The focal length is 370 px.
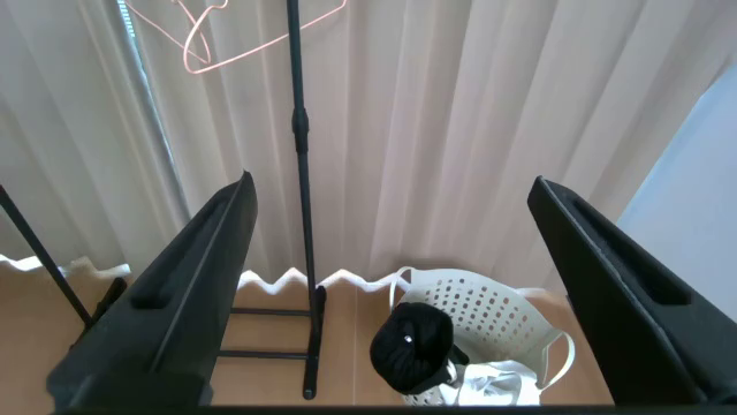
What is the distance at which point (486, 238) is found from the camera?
131.7 cm

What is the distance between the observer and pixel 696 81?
0.905 meters

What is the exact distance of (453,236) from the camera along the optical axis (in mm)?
1310

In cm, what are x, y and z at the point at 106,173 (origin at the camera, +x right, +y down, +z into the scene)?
(-76.5, -10.1, 108.4)

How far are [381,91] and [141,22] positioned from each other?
0.562 meters

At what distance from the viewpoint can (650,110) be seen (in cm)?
97.8

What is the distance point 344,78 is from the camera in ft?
3.159

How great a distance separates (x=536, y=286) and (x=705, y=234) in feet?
2.085

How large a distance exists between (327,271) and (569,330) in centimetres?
92.2

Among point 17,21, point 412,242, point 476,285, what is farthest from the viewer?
point 412,242

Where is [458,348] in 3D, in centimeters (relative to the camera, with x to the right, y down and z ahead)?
(29.1, 44.8, 119.0)

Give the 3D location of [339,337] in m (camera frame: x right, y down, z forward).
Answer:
(-0.099, 0.449, 1.302)

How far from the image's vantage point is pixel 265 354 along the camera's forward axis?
122.1 centimetres

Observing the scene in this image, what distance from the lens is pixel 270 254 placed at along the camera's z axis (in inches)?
52.16

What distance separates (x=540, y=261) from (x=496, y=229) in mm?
246

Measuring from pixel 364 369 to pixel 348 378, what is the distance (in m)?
0.061

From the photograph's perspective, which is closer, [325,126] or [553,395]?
[325,126]

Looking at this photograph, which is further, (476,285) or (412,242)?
(412,242)

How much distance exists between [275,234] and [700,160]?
48.58 inches

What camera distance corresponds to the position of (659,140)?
3.321 feet

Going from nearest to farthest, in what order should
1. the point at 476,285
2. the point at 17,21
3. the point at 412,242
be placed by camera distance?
the point at 17,21
the point at 476,285
the point at 412,242

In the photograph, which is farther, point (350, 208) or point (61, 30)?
point (350, 208)

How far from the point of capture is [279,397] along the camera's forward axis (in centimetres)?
113.5
